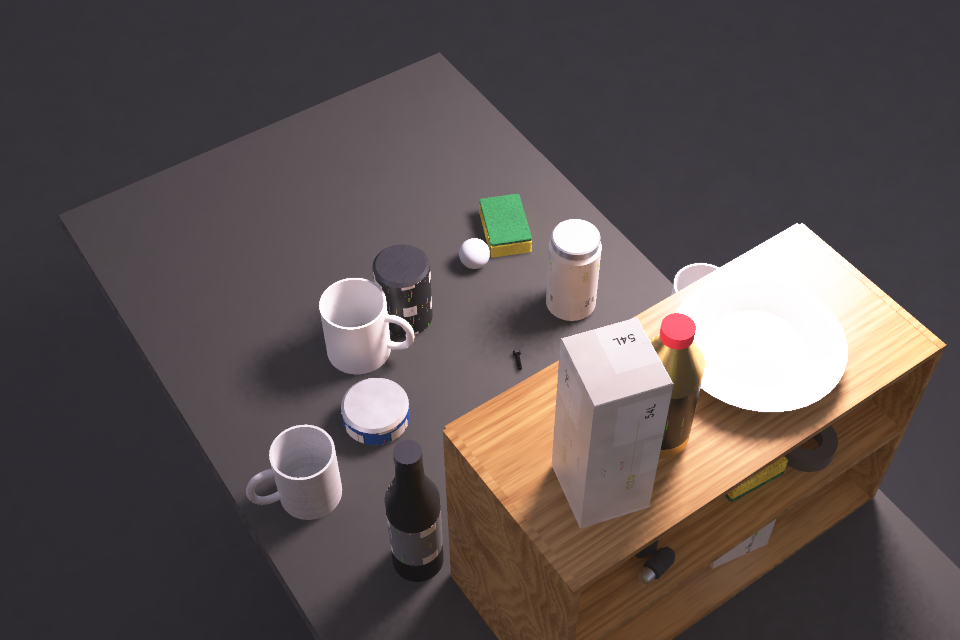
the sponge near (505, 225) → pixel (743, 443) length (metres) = 0.65
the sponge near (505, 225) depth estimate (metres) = 1.73
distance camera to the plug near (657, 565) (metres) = 1.23
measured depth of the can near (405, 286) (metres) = 1.56
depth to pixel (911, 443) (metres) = 2.38
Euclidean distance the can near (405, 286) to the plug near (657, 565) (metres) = 0.51
